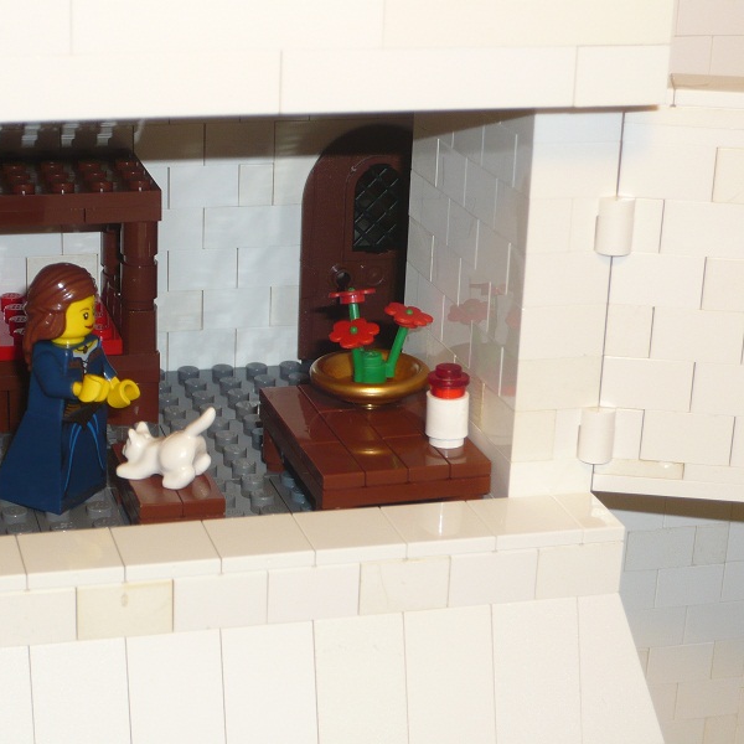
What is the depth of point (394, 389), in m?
0.377
